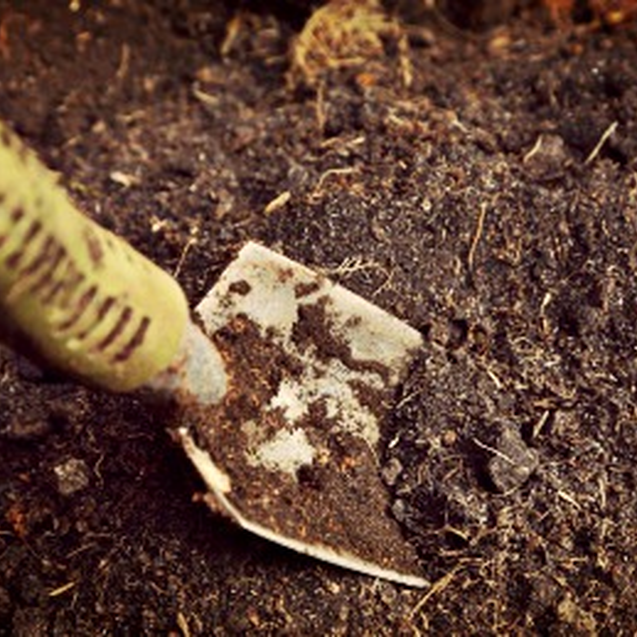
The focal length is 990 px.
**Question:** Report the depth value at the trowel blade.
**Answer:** 32.7cm

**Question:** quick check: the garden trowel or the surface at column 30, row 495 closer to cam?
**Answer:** the garden trowel

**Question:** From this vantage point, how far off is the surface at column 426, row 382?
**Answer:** 33.0cm

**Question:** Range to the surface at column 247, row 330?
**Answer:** 33.0cm

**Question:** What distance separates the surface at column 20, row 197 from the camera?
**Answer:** 20.4cm

